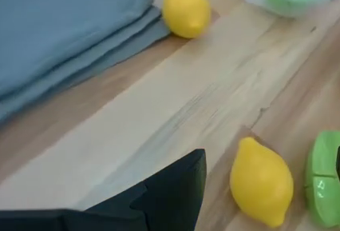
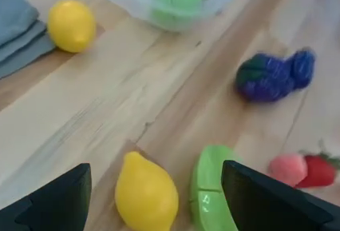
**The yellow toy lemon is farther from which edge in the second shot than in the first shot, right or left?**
Right

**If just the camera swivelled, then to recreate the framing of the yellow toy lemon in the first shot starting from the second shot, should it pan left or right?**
Left

